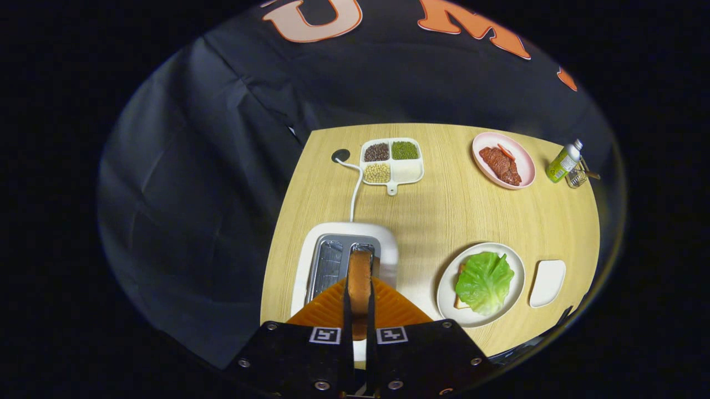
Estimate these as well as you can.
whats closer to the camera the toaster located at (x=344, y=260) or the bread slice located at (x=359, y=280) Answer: The bread slice is closer to the camera.
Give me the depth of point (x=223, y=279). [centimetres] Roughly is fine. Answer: The depth is 55 centimetres.
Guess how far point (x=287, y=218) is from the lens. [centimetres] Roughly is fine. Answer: The camera is 46 centimetres from point (x=287, y=218).
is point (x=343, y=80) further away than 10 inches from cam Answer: Yes
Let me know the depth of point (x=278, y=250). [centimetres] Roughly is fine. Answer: I'd estimate 42 centimetres.
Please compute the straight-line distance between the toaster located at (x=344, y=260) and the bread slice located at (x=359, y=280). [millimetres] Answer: I get 109 millimetres.
